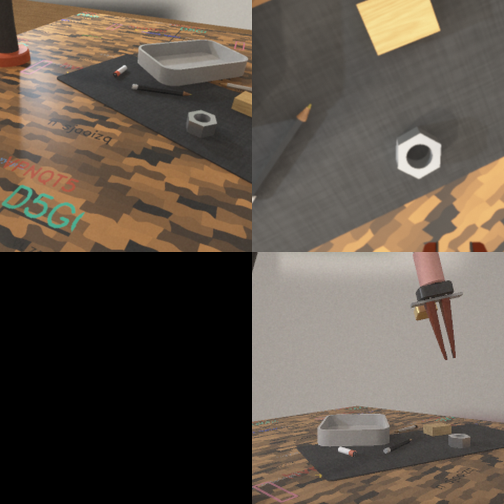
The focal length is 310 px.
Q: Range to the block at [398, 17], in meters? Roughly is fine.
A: 0.25 m
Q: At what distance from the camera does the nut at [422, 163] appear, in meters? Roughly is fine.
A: 0.29 m
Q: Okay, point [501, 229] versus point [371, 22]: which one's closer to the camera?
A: Point [371, 22]
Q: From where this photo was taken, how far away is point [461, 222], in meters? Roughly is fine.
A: 0.33 m
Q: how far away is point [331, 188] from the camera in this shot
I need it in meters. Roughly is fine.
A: 0.31 m
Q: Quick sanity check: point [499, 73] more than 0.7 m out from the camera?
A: No
